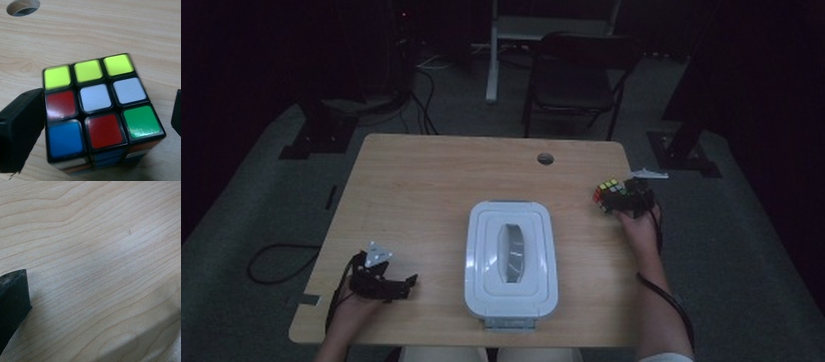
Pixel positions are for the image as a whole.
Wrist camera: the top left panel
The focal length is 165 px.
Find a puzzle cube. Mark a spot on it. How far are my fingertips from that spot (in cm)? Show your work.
Where the fingertips would meet: at (104, 99), depth ≈ 11.2 cm
Puzzle cube: at (102, 113), depth ≈ 7.8 cm
Ahead = object depth − fingertip depth = 7.8 − 11.2 = -3.4 cm
Right of the fingertips ≈ -0.4 cm
Down from the fingertips ≈ 0.4 cm
Total distance = √(ahead² + right² + down²) = √((-3.4)² + (-0.4)² + 0.4²) = 3.4 cm
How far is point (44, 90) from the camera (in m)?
0.09
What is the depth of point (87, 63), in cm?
9.5
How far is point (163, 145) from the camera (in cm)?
12.6
